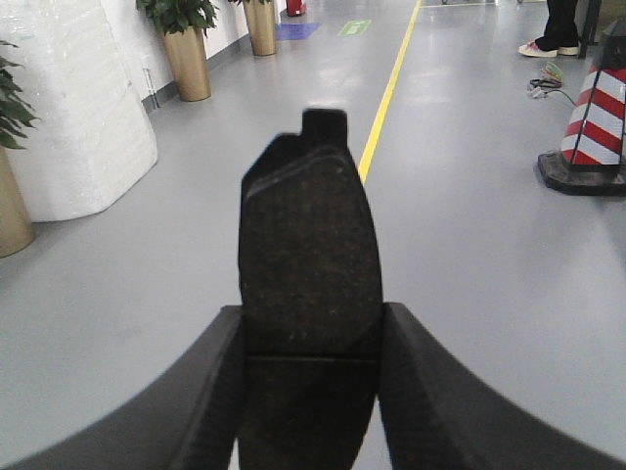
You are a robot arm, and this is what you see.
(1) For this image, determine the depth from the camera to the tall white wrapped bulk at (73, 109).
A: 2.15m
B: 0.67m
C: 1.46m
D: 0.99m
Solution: A
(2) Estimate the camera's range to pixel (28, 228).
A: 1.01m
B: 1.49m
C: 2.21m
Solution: C
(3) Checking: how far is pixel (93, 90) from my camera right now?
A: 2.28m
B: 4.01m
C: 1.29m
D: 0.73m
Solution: A
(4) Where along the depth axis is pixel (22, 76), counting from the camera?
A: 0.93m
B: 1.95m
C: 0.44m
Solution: B
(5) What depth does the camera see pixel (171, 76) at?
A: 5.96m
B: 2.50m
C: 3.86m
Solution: C
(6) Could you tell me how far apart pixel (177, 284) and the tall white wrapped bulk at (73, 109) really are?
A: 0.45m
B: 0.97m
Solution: B
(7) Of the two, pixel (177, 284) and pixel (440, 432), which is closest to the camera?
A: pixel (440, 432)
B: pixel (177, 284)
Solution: A
